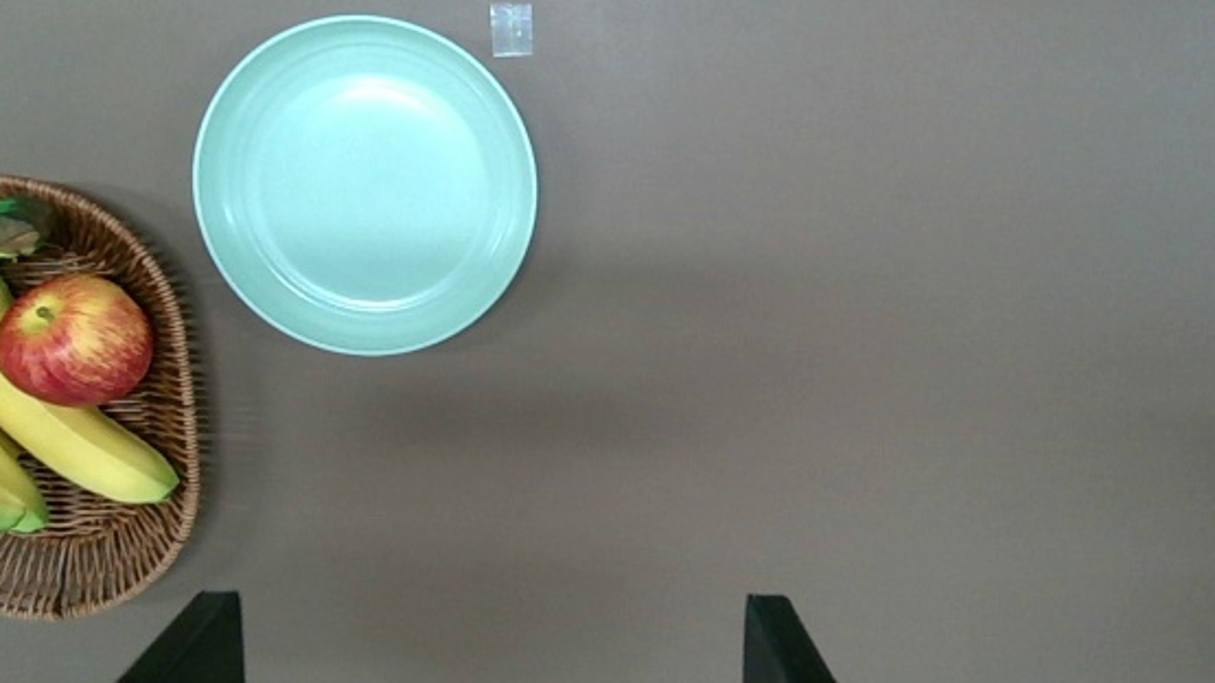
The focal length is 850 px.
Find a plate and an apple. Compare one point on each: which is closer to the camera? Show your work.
Plate: at (364, 178), depth: about 51.2 cm
Apple: at (73, 342), depth: about 45.5 cm
Compare the depths: 45.5 < 51.2
Answer: apple
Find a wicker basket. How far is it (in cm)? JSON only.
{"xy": [101, 550], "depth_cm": 54.8}
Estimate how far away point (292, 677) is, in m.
0.586
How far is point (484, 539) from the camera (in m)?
0.569
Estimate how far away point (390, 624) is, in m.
0.580
